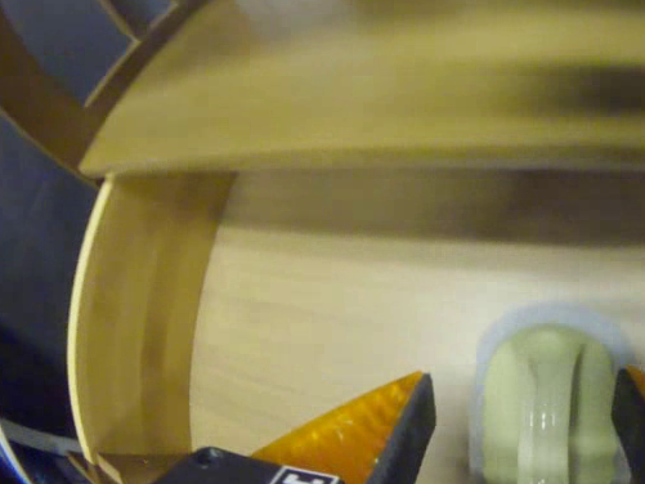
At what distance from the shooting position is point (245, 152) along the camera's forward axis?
0.470 ft

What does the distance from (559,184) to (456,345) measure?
0.116 m

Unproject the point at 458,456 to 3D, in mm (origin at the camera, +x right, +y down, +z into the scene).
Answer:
(54, 125, 176)

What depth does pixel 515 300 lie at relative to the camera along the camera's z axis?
0.188 m

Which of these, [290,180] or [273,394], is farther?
[290,180]

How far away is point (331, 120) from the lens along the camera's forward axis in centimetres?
12.7

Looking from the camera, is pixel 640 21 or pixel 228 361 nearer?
pixel 640 21

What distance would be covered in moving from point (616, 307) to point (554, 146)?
0.125m

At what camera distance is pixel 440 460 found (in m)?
0.181

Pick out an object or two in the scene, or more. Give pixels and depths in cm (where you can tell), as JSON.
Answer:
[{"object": "pale green cup", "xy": [549, 429]}, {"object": "open drawer", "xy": [131, 326]}, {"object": "countertop", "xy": [569, 68], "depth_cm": 9.2}]

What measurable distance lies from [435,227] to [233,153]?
0.130 m

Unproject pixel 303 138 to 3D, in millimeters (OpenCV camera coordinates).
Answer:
(-8, -36, 130)

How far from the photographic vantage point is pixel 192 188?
297 millimetres

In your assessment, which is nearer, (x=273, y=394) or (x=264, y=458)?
(x=264, y=458)

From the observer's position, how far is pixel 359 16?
153 mm

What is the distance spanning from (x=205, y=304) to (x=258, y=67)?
0.661ft

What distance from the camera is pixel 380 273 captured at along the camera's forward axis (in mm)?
235

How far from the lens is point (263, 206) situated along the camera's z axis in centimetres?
30.7
